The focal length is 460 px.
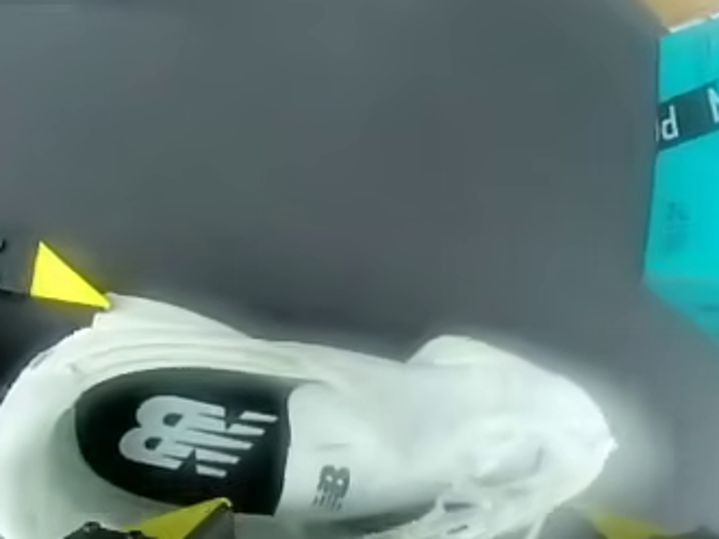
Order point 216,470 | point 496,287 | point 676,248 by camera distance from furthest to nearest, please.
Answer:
point 676,248
point 496,287
point 216,470

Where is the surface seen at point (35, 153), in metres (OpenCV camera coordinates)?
(-0.156, -0.062, 0.176)

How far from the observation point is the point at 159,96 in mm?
200

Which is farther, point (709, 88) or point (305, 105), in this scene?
point (709, 88)

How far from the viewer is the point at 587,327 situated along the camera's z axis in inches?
11.45

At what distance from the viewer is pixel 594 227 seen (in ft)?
0.983

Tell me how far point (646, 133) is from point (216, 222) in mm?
356

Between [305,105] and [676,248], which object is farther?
[676,248]

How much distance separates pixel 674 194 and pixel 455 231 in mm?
209

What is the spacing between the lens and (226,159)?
211 millimetres

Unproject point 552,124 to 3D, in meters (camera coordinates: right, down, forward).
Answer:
(0.131, -0.106, 0.291)

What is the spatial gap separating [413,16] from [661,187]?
0.790 ft

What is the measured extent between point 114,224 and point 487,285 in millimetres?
202

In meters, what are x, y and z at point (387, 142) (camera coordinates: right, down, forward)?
(0.014, -0.069, 0.243)

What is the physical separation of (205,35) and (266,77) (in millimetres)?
42

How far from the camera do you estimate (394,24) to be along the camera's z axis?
25.0 centimetres

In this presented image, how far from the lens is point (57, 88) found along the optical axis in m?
0.181

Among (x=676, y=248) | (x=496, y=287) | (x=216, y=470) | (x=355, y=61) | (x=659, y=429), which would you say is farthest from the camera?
(x=659, y=429)

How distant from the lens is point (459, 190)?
25.8 centimetres

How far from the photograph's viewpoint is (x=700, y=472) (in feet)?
1.195

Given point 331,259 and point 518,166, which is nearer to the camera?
point 331,259

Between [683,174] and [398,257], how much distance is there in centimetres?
25.8

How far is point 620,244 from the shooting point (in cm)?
31.0
